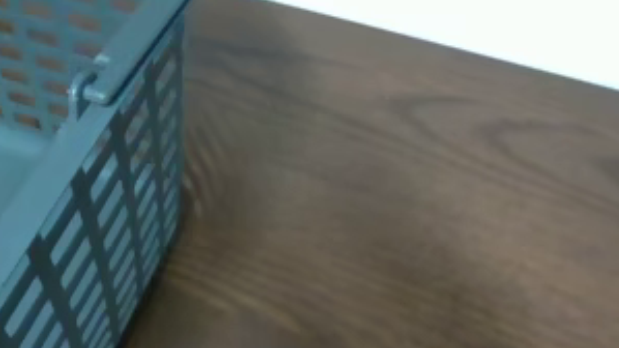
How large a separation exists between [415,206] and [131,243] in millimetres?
266

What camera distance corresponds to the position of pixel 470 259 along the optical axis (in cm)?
54.8

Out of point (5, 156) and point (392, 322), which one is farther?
point (5, 156)

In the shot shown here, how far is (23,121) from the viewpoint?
0.540m

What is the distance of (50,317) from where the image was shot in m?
0.304

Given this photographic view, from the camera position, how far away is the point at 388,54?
0.686 m

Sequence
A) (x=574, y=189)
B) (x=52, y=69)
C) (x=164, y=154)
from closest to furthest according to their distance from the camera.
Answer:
1. (x=164, y=154)
2. (x=52, y=69)
3. (x=574, y=189)

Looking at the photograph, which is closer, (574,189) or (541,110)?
(574,189)

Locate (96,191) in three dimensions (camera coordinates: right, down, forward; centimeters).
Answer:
(-9.9, 0.8, 30.6)

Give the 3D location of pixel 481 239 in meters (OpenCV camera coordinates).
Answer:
(0.141, 0.054, 0.559)

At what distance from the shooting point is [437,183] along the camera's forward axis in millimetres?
593

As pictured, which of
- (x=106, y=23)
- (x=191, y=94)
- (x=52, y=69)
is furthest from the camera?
(x=191, y=94)

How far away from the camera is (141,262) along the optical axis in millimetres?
434

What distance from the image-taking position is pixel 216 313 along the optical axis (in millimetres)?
503

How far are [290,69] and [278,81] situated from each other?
0.021 metres

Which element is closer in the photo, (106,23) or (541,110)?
(106,23)

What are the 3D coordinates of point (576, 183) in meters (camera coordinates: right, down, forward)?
(0.233, 0.009, 0.602)

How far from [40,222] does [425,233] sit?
15.02 inches

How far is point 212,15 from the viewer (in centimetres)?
70.7

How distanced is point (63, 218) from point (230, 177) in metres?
0.307

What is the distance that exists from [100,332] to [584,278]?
0.377m

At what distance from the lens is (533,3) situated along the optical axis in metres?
0.639

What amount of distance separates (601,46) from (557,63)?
0.138ft
